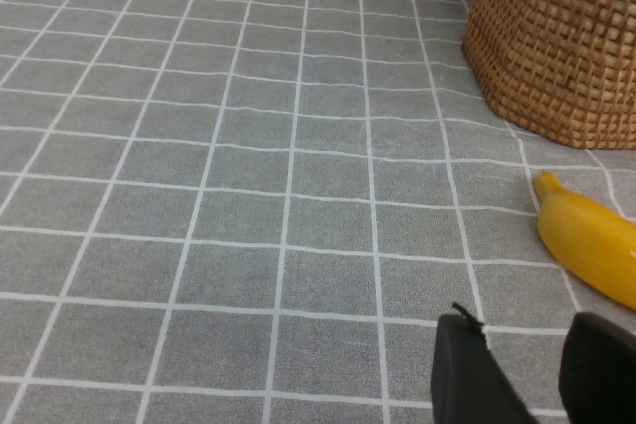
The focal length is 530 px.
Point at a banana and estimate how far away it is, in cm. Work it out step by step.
Position in the image: (628, 261)
Endpoints: (593, 287), (629, 221)
Size in the image = sqrt((629 - 593)^2 + (287 - 221)^2) = 75 px
Actual size ≈ 3.5 cm
Depth = focal length * actual size / size in the image = 530 * 3.5 / 75 = 24.7 cm
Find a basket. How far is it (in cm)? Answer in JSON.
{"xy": [578, 60], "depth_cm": 30.8}
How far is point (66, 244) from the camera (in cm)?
25.3
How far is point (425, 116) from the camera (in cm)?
35.4
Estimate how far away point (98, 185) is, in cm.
28.4
